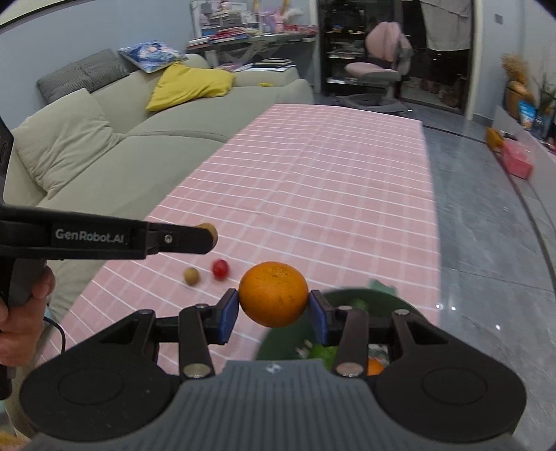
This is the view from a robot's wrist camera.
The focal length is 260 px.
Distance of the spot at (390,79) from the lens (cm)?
~171.2 centimeters
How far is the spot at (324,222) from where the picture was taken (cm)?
~46.8 centimeters
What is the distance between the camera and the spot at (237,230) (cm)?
~47.3 centimeters
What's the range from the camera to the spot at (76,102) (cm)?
~76.7 centimeters
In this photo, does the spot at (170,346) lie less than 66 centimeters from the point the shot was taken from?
yes
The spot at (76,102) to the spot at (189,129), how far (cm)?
~57.5 centimeters
